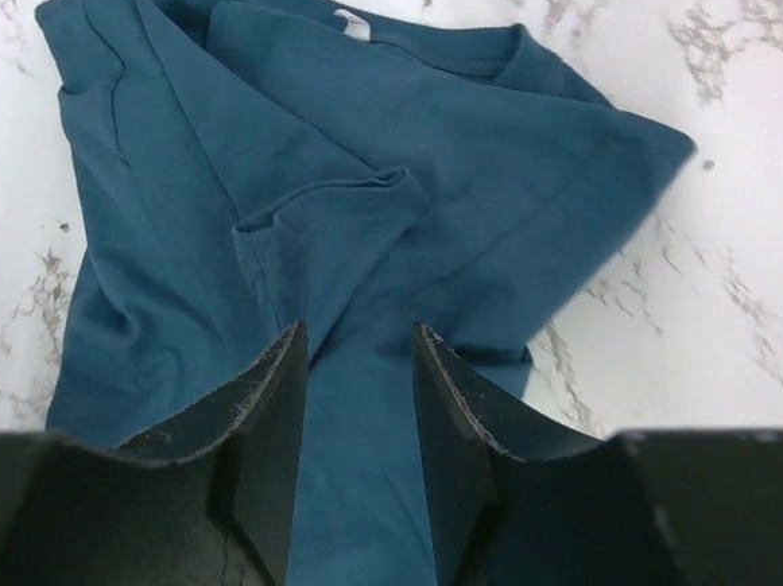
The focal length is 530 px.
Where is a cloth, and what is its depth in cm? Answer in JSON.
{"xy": [289, 162], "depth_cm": 25.3}
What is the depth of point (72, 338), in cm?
26.3
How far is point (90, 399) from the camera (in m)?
0.266
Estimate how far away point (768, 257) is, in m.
0.261
